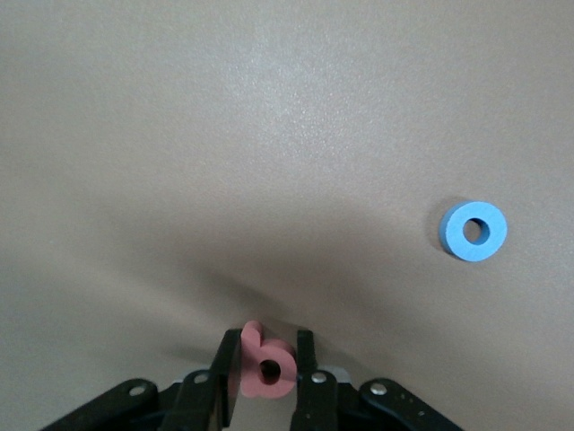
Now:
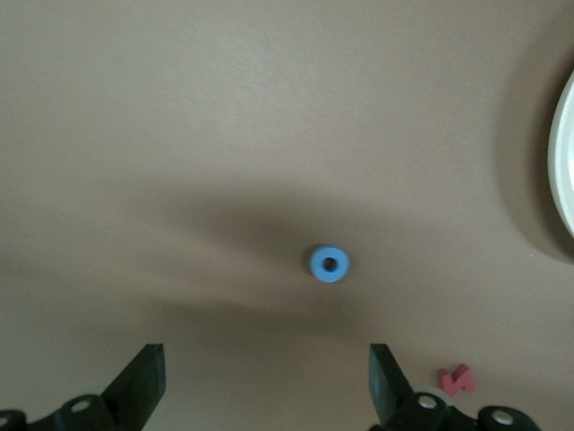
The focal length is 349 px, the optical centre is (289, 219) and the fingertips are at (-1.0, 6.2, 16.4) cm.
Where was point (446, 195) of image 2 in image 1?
out of view
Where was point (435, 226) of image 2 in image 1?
out of view
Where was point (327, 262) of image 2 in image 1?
[470, 228]
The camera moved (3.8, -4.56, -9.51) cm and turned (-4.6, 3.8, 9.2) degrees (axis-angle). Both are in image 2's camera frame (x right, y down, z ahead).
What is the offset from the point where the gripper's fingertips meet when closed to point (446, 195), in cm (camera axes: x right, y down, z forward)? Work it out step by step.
In image 1: out of view, so can't triangulate
Estimated depth ≈ 23.8 cm
Right of the camera = (x − centre x) × depth / focal length = (446 − 289) × 23.8 / 349 = 10.7 cm
Down from the camera = (y − centre y) × depth / focal length = (195 − 219) × 23.8 / 349 = -1.6 cm
From the fingertips = (right, down, depth) − fingertips = (10.7, -1.6, 23.8) − (-1.0, 6.2, 16.4) = (11.7, -7.8, 7.4) cm
Between the fingers? no
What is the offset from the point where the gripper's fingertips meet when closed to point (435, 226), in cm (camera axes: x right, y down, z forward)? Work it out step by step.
In image 1: out of view, so can't triangulate
Estimated depth ≈ 24.2 cm
Right of the camera = (x − centre x) × depth / focal length = (435 − 289) × 24.2 / 349 = 10.1 cm
Down from the camera = (y − centre y) × depth / focal length = (226 − 219) × 24.2 / 349 = 0.5 cm
From the fingertips = (right, down, depth) − fingertips = (10.1, 0.5, 24.2) − (-1.0, 6.2, 16.4) = (11.1, -5.7, 7.8) cm
Between the fingers? no
